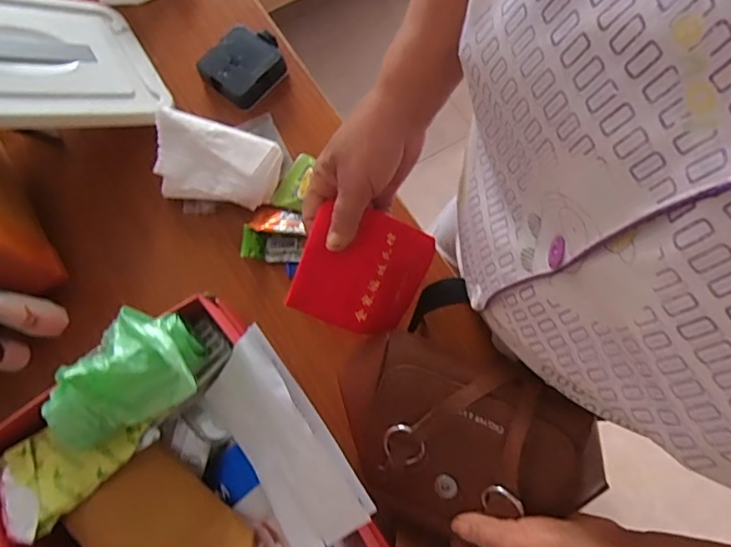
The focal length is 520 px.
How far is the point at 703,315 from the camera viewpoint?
0.190 meters

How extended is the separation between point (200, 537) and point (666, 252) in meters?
0.365

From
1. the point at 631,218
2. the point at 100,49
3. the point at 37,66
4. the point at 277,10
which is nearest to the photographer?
the point at 631,218

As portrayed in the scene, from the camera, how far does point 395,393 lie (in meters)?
0.400

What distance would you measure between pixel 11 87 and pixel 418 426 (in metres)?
0.470

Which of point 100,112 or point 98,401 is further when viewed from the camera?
point 100,112

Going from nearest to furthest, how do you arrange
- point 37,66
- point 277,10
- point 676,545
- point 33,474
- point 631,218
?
1. point 631,218
2. point 676,545
3. point 33,474
4. point 37,66
5. point 277,10

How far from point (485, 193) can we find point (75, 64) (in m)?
0.450

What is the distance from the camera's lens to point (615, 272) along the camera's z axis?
0.729 feet

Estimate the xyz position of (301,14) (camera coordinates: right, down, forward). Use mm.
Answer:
(-167, -676, 1359)

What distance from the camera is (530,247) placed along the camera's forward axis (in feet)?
0.930

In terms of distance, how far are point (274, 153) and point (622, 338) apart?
0.385m

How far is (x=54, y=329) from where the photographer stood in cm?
50.0

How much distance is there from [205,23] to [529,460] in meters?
0.589

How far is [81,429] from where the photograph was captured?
366 mm

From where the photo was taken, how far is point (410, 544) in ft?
1.328

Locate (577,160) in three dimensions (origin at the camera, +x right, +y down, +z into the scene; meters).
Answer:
(0.088, -0.047, 0.216)

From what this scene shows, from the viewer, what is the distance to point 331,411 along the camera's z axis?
0.486m

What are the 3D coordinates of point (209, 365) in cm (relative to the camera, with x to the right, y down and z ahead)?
(-12.2, 7.2, 40.8)

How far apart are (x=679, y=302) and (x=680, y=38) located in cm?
9.2

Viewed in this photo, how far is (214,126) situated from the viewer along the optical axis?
0.525 metres

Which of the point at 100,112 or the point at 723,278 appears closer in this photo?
the point at 723,278

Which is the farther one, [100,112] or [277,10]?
[277,10]
